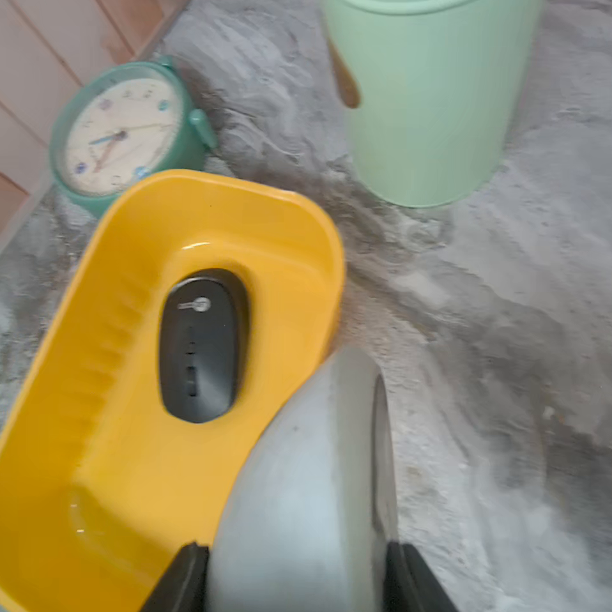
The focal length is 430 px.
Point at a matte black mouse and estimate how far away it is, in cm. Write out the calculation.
Location: (204, 323)
Edge pixels: (195, 422), (209, 270)
Size in pixels = sqrt((209 - 195)**2 + (422 - 270)**2) = 153 px
Actual size ~ 9.5 cm
Distance = focal length * actual size / size in pixels = 430 * 9.5 / 153 = 26.7 cm
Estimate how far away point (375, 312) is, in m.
0.28
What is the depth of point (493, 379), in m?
0.25
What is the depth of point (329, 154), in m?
0.33
